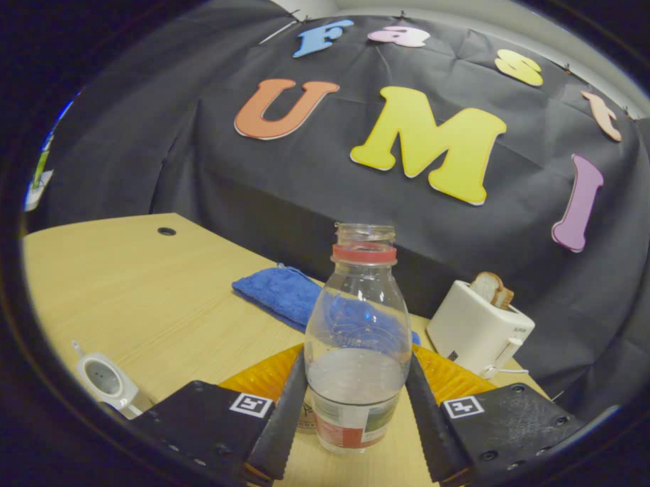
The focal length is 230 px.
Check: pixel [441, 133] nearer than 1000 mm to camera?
Yes
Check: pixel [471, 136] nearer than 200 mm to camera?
No
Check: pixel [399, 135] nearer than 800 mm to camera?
Yes
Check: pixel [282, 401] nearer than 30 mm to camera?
No
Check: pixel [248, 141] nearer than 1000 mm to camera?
Yes
